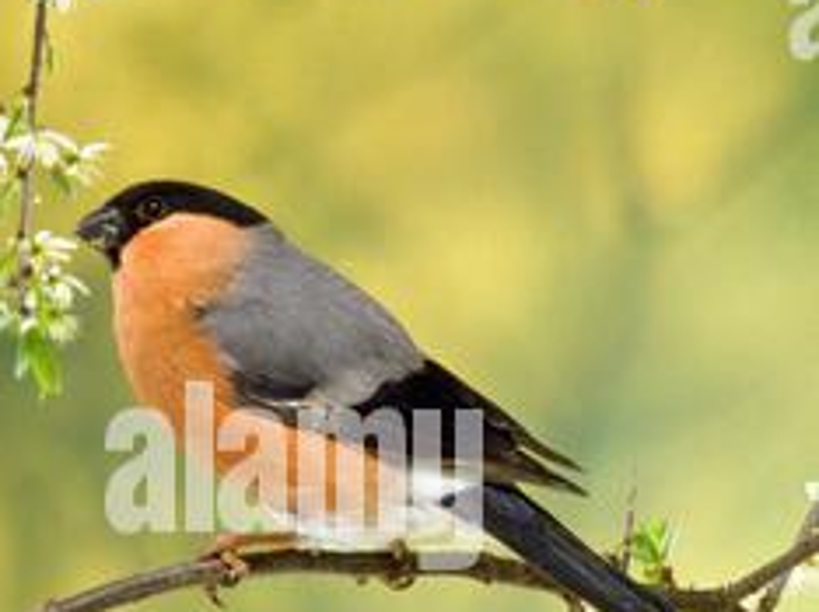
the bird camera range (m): 0.721
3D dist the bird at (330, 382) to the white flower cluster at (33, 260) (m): 0.064
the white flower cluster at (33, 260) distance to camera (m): 0.716
